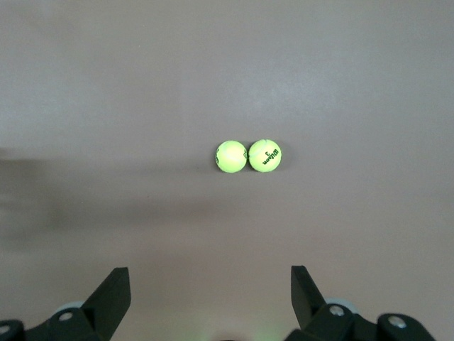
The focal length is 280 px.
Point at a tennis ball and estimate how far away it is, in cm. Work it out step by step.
Pixel: (230, 153)
Endpoints: (216, 156), (247, 156)
Apparent size = 247 - 216 = 31 px
Actual size: about 6.4 cm
Depth = focal length * actual size / apparent size = 280 * 6.4 / 31 = 57.8 cm
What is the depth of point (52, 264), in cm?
68.2
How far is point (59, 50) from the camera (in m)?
0.590
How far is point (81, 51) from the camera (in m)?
0.589
